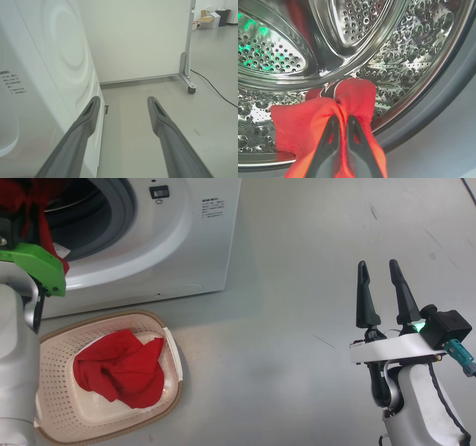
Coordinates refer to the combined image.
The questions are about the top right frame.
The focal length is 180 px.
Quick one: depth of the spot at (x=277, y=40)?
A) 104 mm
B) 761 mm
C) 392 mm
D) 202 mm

C

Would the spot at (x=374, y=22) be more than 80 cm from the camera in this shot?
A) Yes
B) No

B

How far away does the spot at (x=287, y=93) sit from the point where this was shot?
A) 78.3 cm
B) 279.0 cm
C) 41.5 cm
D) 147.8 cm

C

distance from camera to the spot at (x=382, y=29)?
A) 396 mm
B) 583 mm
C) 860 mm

A

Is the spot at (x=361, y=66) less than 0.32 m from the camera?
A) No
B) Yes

A

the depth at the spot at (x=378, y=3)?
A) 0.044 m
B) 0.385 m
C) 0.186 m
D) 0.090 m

B

